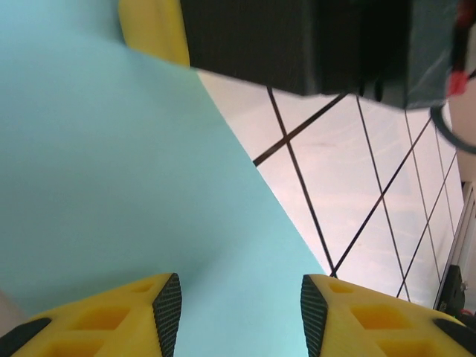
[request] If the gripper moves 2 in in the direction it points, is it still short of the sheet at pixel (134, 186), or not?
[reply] nope
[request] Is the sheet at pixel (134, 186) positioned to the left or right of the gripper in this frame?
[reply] left
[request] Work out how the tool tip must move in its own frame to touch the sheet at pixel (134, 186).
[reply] left: 1.5 in, up: 0.9 in, forward: 1.0 in
